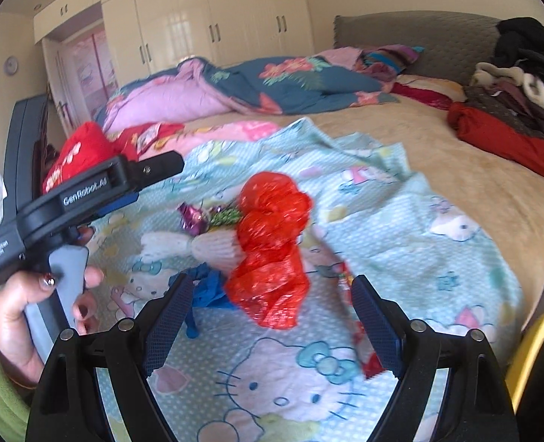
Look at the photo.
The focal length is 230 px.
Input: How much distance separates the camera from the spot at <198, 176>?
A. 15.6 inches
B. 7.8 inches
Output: A
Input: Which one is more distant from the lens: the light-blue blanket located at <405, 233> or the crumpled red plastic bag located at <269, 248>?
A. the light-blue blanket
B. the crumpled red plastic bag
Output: A
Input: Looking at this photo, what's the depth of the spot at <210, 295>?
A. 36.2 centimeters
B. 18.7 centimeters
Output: B
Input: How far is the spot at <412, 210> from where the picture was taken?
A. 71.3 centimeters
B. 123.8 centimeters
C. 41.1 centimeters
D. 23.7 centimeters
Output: D
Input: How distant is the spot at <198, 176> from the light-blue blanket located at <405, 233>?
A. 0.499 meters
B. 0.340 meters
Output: B
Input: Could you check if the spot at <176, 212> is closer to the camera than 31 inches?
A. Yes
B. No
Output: A
